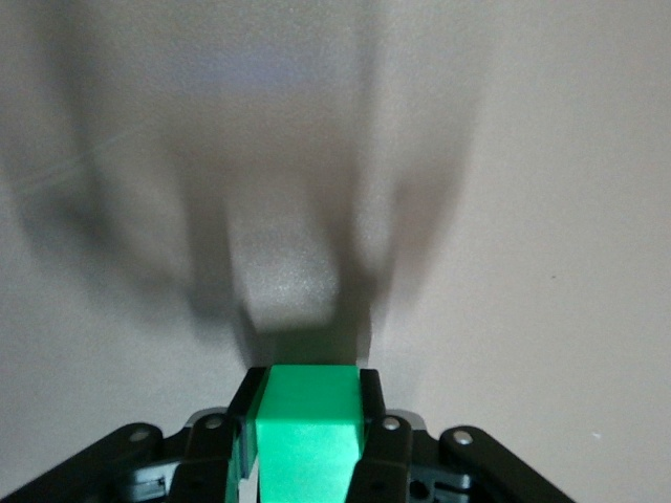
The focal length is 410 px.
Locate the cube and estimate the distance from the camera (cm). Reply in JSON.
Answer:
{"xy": [305, 432], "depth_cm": 12.5}

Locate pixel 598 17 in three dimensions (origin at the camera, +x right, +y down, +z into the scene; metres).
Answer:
(0.072, -0.066, 0.112)

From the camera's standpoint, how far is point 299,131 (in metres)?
0.119

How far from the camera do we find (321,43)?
0.107 m

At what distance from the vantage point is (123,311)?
0.144 m

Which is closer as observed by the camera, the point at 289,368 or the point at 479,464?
the point at 479,464

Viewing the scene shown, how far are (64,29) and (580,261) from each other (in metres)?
0.179

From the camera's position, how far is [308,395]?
13.9 cm

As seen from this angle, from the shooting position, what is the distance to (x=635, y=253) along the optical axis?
15.5 cm

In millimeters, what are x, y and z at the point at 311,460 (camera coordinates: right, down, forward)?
(-8, 65, 127)

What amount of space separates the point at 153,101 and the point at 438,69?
0.079 metres

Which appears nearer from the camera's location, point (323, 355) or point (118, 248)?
point (118, 248)

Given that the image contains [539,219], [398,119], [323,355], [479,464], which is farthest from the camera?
[323,355]

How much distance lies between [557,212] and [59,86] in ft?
0.517

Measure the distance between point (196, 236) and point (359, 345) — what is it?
76mm

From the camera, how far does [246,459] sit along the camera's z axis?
12.7 cm

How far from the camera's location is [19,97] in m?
0.107

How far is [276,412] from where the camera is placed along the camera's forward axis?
0.129 metres
